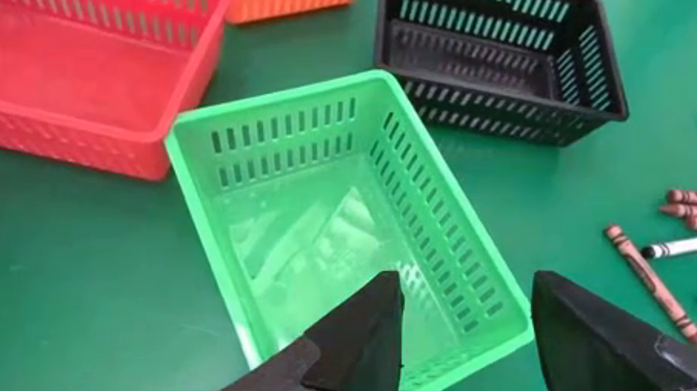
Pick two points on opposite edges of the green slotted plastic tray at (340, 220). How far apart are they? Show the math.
Actual span ≈ 11.4 cm
Opposite edges: (225, 301), (453, 176)
Span in the image = √((453 − 225)² + (301 − 176)²) = 260 px
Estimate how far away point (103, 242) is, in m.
0.235
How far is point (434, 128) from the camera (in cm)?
32.4
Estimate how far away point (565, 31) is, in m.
0.361
